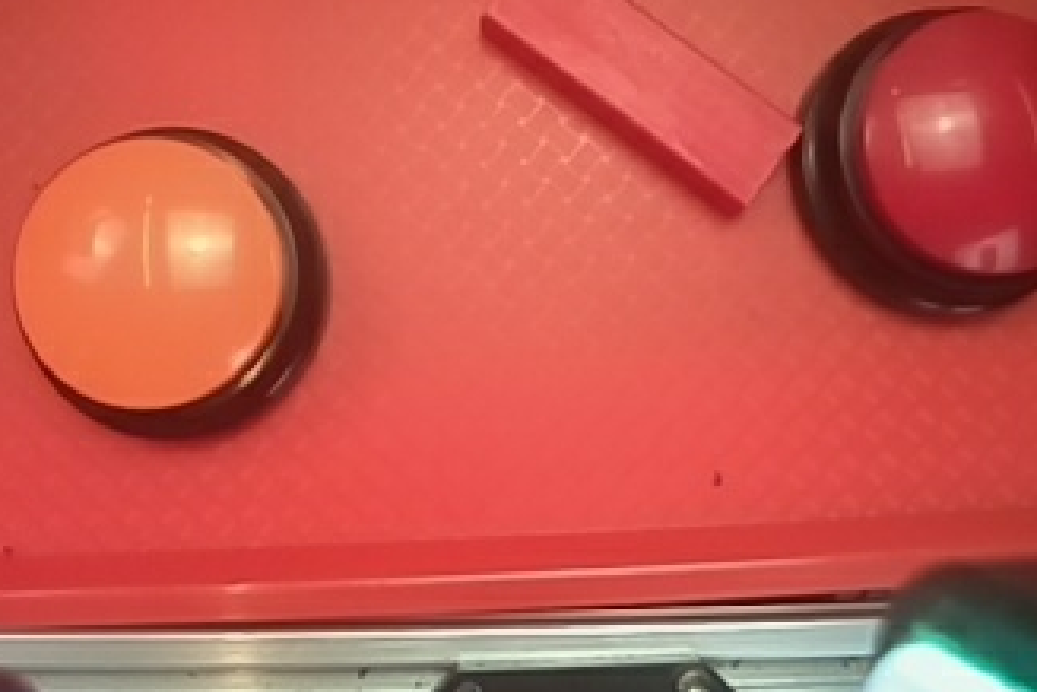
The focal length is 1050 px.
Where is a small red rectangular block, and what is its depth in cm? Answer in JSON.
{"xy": [642, 74], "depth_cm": 29.0}
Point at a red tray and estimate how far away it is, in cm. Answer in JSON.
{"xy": [474, 474], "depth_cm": 29.8}
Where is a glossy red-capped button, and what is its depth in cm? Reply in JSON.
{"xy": [981, 147], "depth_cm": 27.0}
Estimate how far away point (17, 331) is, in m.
0.301
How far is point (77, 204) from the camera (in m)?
0.270
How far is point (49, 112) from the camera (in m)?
0.302
